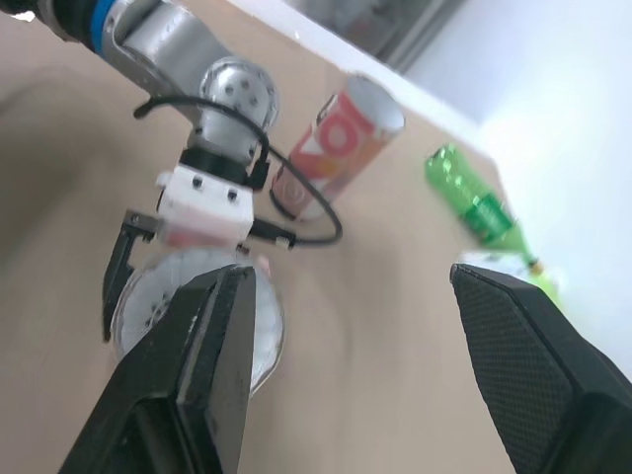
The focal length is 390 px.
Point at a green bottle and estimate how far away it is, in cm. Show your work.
Pixel: (470, 197)
Opposite edges: (433, 154), (532, 268)
Size in pixels = sqrt((532 - 433)**2 + (268 - 154)**2) = 151 px
Real size ~ 23.5 cm
Distance from the camera = focal length * real size / size in pixels = 390 * 23.5 / 151 = 60.7 cm
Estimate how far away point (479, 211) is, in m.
0.578
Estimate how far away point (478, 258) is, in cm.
55.5
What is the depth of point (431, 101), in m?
0.805
